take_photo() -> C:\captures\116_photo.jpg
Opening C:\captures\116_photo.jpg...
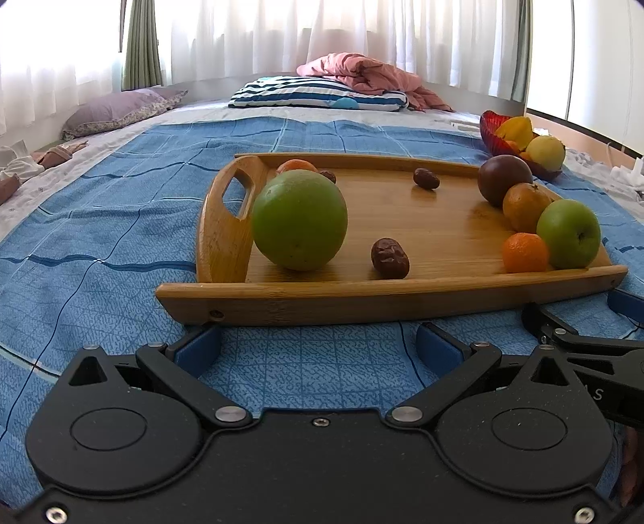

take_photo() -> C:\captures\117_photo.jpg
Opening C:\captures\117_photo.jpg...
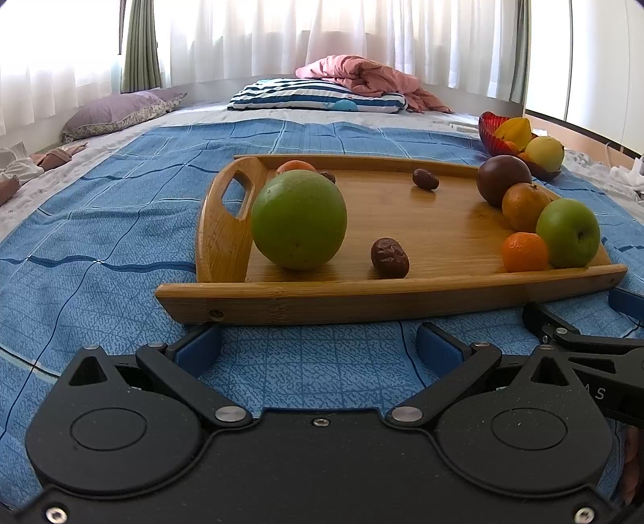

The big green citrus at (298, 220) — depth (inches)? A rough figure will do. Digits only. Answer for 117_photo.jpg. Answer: 6
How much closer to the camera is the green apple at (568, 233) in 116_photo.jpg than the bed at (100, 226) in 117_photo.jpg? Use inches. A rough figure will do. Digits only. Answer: 3
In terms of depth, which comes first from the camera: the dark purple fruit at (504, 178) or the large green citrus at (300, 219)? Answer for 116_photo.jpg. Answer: large green citrus
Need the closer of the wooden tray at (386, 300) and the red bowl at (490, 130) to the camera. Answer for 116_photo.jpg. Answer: wooden tray
